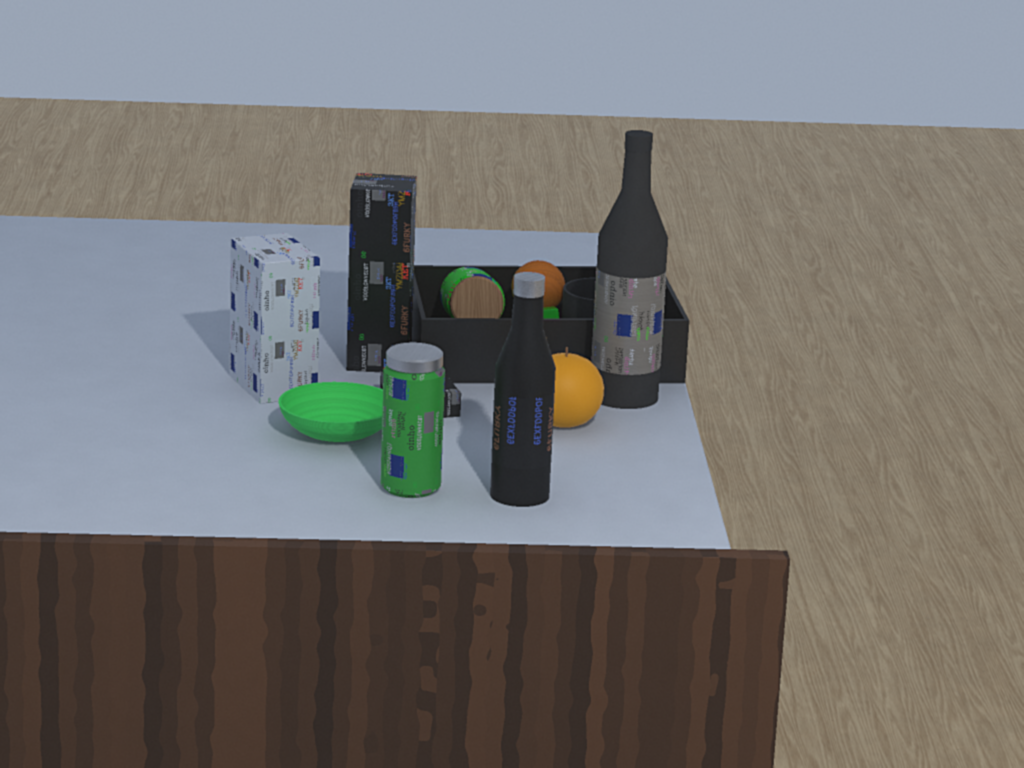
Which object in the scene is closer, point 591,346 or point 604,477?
point 604,477

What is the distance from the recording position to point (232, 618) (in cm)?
240.8

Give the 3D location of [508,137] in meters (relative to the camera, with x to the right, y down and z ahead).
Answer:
(-0.009, -0.640, 7.317)

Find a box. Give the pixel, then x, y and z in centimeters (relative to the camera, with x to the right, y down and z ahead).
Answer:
[380,268], at (-14.6, -12.8, 312.3)

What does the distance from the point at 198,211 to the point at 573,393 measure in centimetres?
369.4

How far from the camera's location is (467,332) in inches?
122.94

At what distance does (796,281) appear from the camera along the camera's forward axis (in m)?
6.24

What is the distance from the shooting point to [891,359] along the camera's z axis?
5.76 meters

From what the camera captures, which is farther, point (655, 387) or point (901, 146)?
point (901, 146)

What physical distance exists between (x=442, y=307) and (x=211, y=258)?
1.242ft

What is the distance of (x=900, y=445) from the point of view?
5.29 meters

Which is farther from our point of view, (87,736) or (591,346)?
(591,346)

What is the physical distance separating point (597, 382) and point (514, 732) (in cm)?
63.0

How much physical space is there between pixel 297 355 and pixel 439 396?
1.026 feet

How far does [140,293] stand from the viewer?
339.8 cm

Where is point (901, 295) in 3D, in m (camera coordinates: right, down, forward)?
(0.853, -0.194, 6.175)

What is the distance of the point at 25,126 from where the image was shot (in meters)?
7.22

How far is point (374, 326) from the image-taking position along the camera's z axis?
314.6cm
